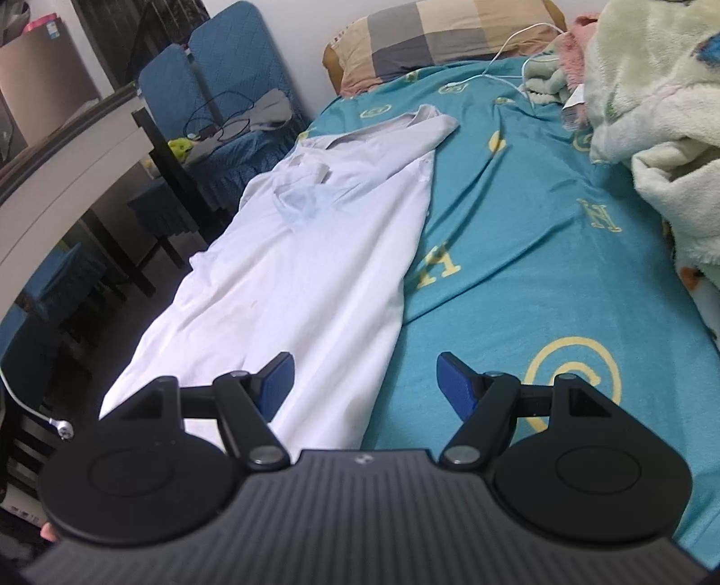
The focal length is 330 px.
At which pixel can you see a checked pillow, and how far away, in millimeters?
[441,35], 745 millimeters

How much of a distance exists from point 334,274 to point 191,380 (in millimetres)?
179

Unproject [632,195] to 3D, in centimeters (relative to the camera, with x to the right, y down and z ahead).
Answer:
(31.2, -10.0, 29.1)

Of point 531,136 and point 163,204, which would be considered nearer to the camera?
point 531,136

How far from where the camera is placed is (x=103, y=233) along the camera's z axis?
118.2cm

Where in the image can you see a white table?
(54, 176)

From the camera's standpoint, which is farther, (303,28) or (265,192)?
(303,28)

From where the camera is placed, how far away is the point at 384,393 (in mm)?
225

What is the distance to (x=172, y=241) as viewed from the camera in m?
1.609

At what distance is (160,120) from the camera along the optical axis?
1.227 meters

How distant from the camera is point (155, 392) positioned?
0.235ft

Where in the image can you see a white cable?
(504, 45)

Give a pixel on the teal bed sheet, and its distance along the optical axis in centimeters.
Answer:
(531, 251), 27.1 centimeters

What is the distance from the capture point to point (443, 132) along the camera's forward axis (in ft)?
1.496

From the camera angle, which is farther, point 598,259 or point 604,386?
point 598,259

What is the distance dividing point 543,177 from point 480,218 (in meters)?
0.113

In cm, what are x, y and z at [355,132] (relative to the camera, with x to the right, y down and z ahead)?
(-2.2, -26.9, 56.6)

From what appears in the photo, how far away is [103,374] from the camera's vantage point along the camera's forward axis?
3.775ft

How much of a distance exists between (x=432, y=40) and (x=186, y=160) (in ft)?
3.002

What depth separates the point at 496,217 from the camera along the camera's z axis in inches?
12.62

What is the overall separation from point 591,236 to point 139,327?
1643 mm
